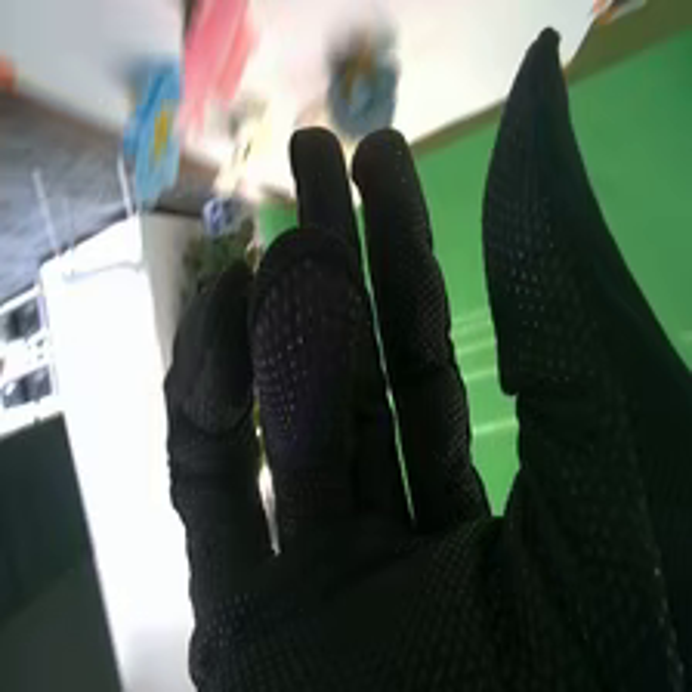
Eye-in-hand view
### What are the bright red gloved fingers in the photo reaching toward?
The gloved fingers are black, not red.

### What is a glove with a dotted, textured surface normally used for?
It is normally used to protect the hand and improve its grip.

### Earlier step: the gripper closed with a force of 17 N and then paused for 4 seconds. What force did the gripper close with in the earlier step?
17 N

### how far the spot at <177, 81> from the blue-grey flower at <362, 84>
Use centimeters. Number only.
11.5

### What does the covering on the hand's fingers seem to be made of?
It seems to be made of stretchy fabric with small raised dots.

### For this image, determine the depth of the blue-grey flower at <362, 84>. Use centimeters. Number only.
23.7

